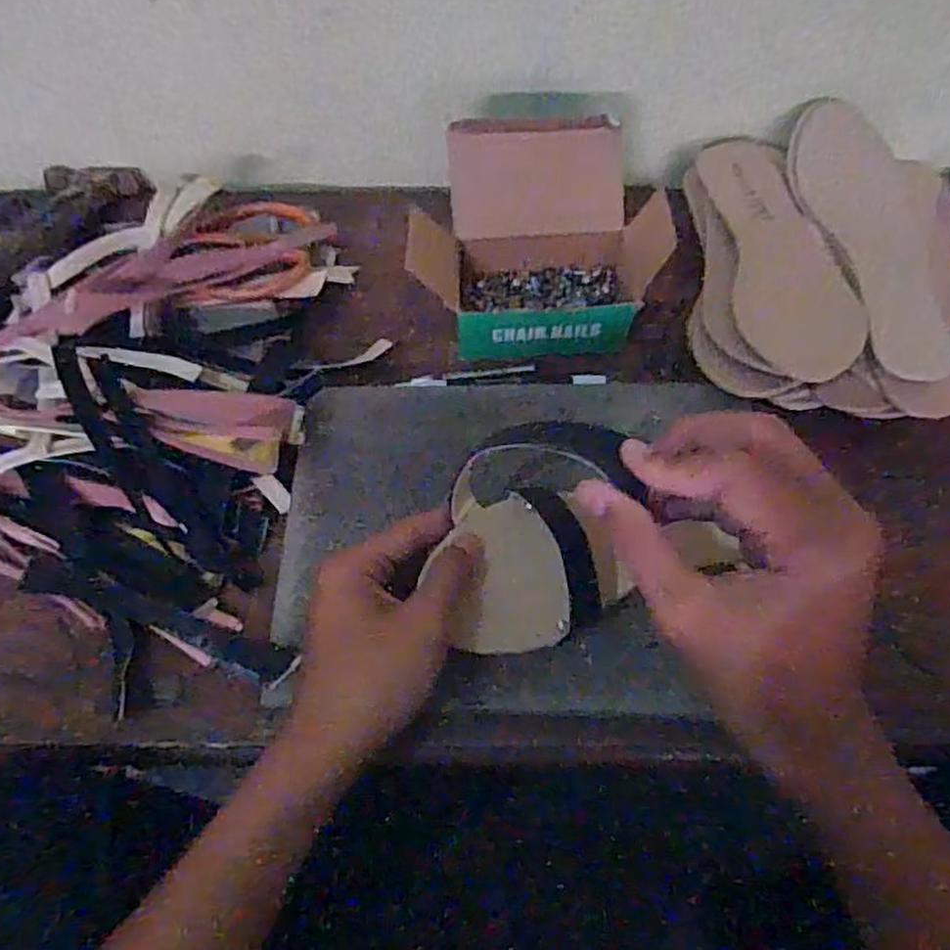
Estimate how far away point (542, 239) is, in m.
0.435
